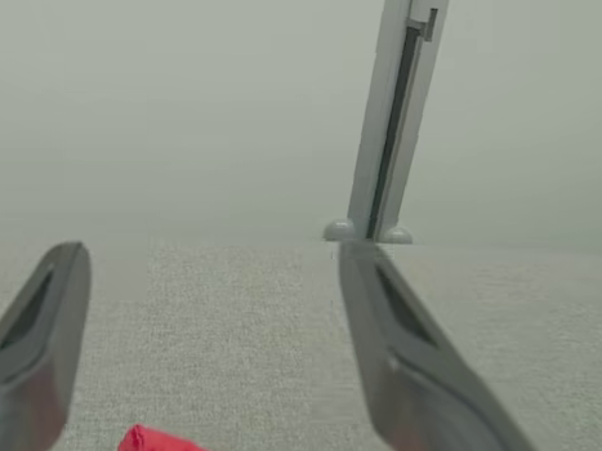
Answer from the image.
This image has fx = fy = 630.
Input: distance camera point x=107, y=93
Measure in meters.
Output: 0.707 m
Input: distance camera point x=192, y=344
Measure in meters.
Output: 0.333 m
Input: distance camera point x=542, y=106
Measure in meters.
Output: 0.763 m
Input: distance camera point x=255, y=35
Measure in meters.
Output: 0.700 m
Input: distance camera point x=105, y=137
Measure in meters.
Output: 0.731 m
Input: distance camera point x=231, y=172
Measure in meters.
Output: 0.771 m
